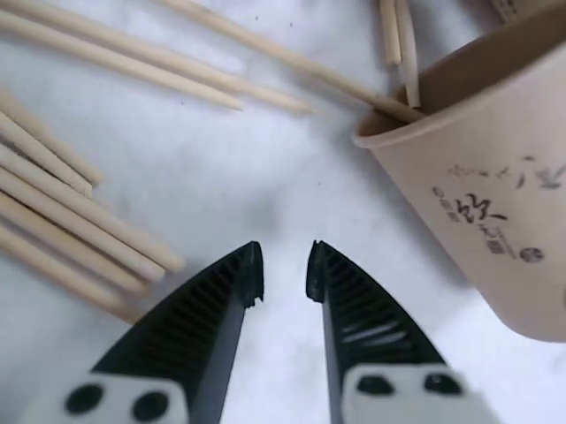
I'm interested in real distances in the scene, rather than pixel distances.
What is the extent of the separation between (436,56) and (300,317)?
12.9 centimetres

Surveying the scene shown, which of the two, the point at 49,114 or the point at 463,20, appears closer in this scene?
the point at 49,114

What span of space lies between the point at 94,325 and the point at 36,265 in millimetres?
27

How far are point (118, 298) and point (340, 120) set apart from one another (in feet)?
0.355

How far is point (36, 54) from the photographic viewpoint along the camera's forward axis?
0.135m

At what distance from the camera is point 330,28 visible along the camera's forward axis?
0.165 m

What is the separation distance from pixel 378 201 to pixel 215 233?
6.9cm

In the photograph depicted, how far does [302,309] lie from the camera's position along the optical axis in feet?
0.511

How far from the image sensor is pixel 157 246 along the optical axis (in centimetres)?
14.0

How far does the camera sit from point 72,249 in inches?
5.23

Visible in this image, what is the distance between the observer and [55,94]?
13.7 centimetres

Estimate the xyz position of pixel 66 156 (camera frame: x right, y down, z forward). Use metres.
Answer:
(-0.076, -0.019, 0.135)

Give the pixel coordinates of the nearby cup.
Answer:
(478, 177)

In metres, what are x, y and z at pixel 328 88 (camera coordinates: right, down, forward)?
(0.015, -0.051, 0.164)

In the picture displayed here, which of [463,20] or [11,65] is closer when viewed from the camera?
[11,65]

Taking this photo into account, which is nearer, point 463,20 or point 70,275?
point 70,275

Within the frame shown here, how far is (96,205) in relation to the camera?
0.135 metres

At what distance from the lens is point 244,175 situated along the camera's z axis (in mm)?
154
